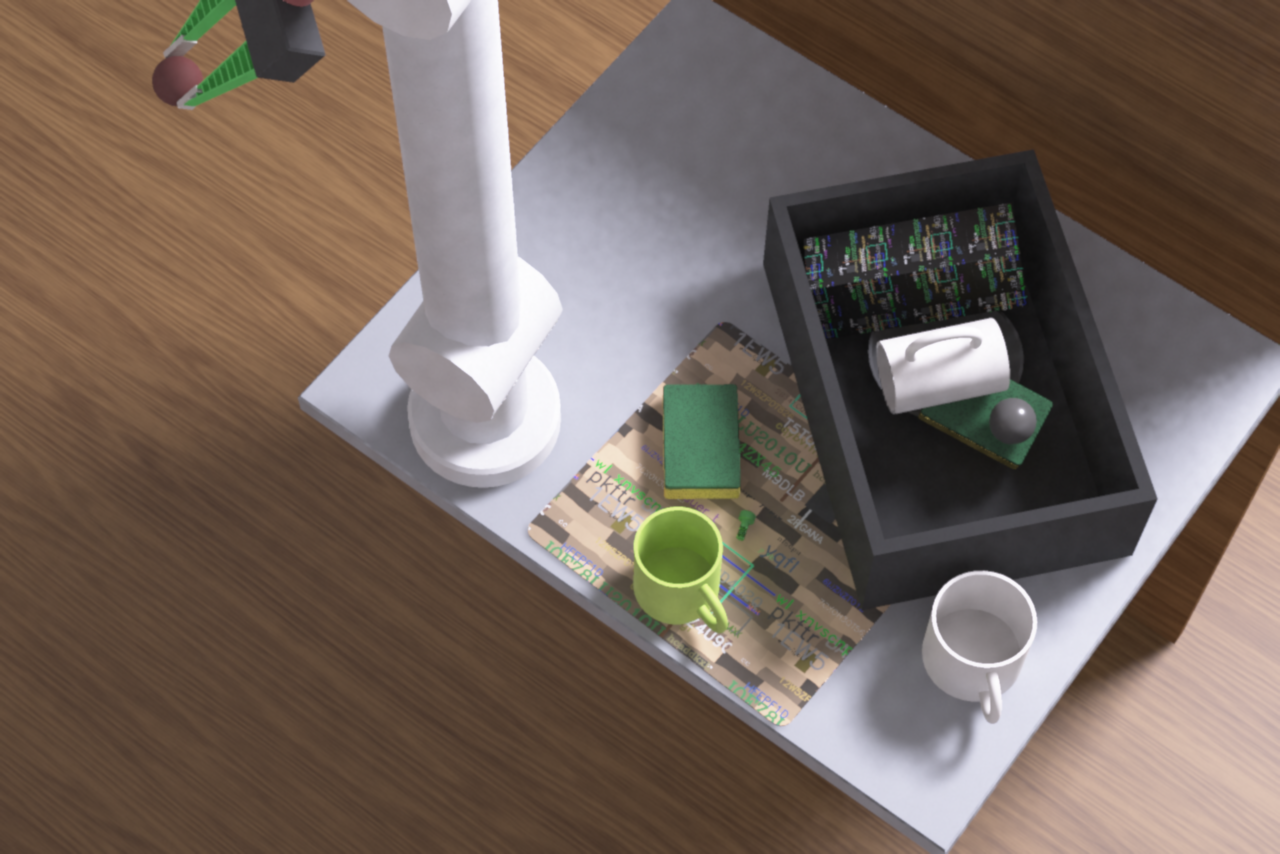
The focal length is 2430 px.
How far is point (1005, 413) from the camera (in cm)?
219.9
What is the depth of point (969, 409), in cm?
224.1
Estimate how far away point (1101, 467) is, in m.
2.250
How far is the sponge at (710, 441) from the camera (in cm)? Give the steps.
Real span ~ 7.0 cm
Edge pixels: (663, 441), (738, 441)
Span in pixels = 738 - 663 = 75 px
Depth = focal length * real span / span in pixels = 2430 * 7.0 / 75 = 226.8 cm
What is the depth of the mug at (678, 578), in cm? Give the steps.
Real span ~ 10.6 cm
Edge pixels: (673, 507), (682, 623)
Span in pixels = sqrt((682 - 673)**2 + (623 - 507)**2) = 116 px
Depth = focal length * real span / span in pixels = 2430 * 10.6 / 116 = 222.1 cm
